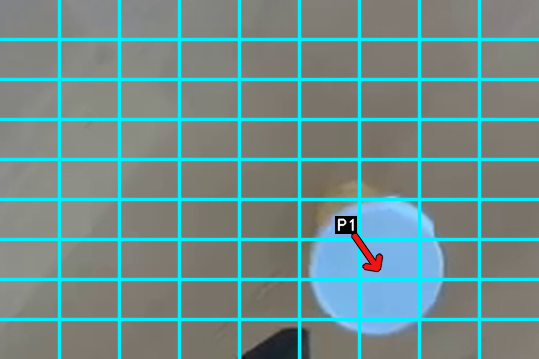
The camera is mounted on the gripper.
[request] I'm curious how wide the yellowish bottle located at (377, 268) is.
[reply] approximately 2.8 cm
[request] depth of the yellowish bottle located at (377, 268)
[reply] approximately 14.4 cm
